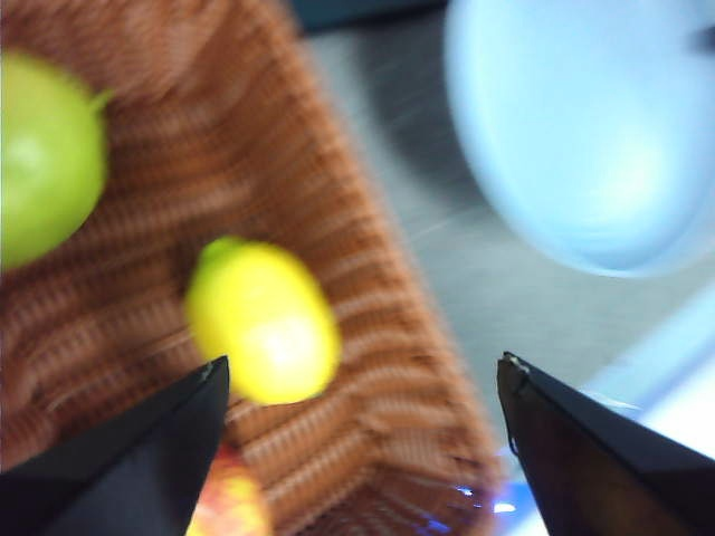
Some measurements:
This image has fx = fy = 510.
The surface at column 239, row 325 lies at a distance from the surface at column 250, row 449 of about 8.0 cm.
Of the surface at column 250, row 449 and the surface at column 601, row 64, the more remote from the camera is the surface at column 601, row 64.
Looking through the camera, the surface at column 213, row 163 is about 26.2 cm away.
